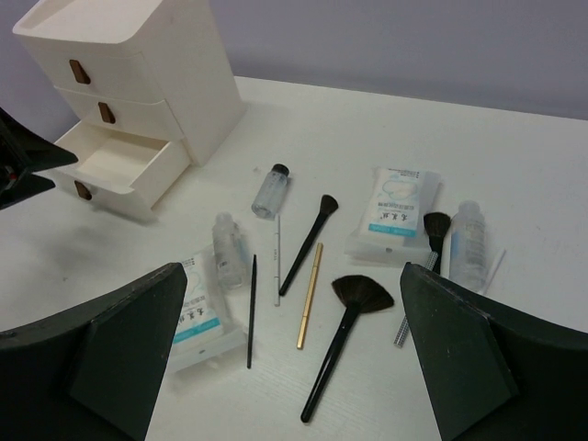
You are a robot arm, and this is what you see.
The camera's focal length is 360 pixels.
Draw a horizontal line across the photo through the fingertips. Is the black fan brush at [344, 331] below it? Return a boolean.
True
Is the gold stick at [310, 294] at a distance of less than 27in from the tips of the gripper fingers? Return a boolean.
True
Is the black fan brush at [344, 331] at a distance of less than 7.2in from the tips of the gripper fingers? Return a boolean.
False
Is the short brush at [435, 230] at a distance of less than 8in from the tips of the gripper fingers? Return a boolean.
False
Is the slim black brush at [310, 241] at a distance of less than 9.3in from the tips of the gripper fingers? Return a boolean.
False
